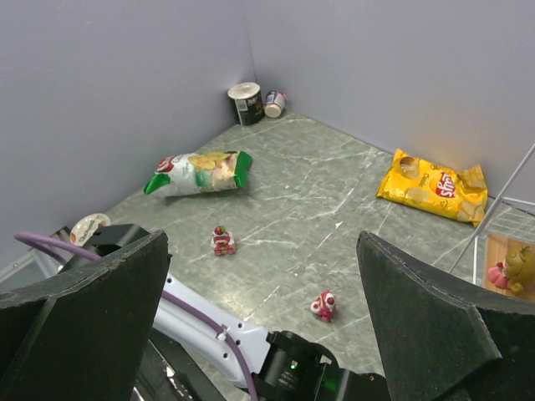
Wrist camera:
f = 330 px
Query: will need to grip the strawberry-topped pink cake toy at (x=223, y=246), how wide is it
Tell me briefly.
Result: Something like 0.048 m.
